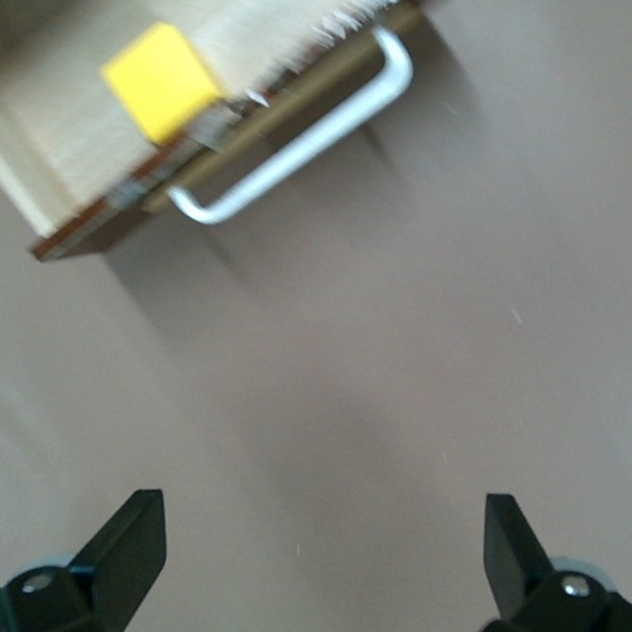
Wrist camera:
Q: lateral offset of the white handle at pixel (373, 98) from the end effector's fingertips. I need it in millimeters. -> Something like 17 millimeters right.
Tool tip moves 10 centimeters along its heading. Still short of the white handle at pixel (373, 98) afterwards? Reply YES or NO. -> YES.
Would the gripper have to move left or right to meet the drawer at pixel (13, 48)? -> Left, I think.
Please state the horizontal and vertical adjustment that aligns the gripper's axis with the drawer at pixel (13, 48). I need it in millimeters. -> Move the gripper 225 millimeters left and 210 millimeters up.
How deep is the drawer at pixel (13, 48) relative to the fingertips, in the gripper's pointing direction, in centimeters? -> 22.9 centimeters or so.
